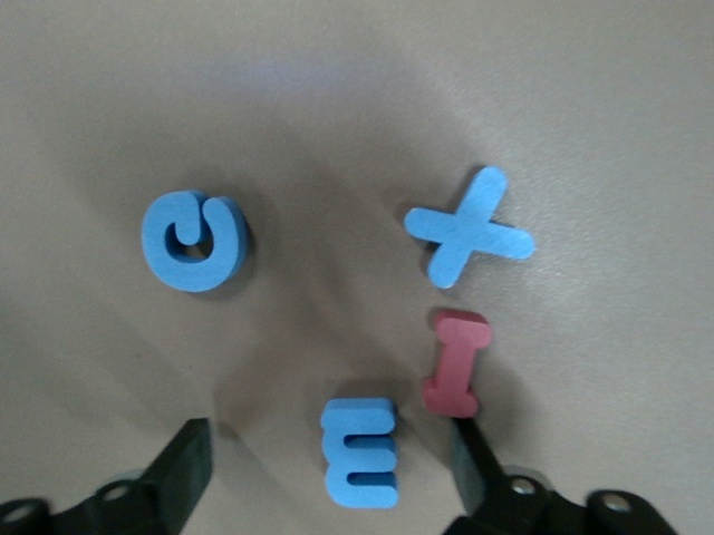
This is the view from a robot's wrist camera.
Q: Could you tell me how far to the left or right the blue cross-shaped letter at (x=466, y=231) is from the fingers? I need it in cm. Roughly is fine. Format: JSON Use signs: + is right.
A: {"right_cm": 4}
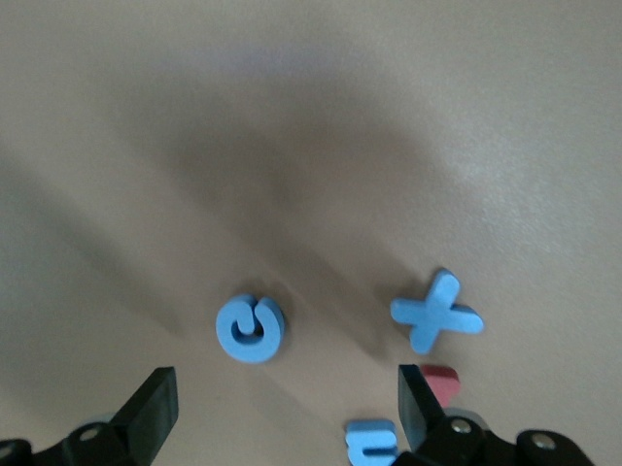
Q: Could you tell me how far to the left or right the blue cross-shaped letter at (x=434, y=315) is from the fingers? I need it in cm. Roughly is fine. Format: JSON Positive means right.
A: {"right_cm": 6}
